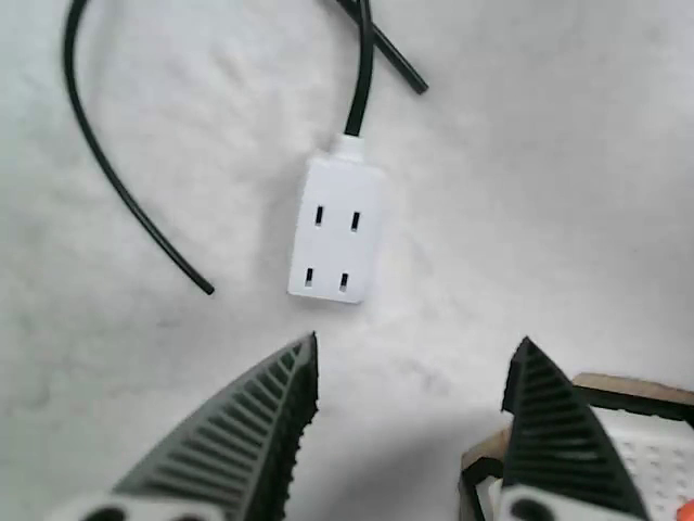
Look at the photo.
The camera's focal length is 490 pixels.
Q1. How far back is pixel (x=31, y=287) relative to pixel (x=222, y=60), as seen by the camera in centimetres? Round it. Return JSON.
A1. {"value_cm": 4}

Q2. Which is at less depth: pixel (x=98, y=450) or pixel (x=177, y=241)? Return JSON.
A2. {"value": "pixel (x=177, y=241)"}

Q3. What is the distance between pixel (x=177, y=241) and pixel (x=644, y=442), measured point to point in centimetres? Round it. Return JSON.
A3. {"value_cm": 18}

